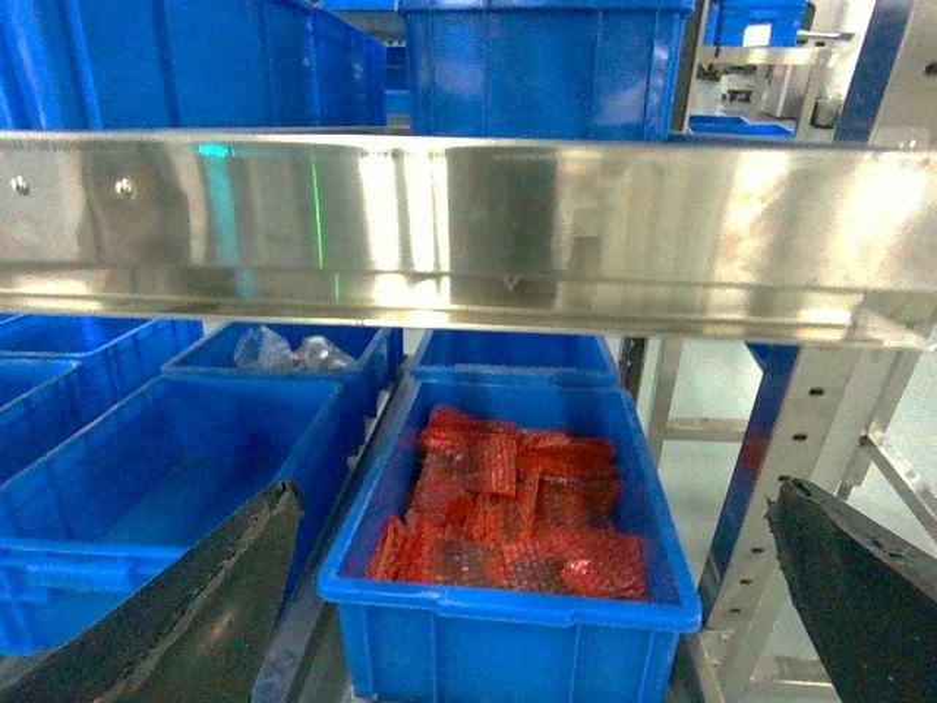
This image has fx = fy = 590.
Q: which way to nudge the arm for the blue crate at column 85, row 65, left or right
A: left
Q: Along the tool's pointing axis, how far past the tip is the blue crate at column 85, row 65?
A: 338mm
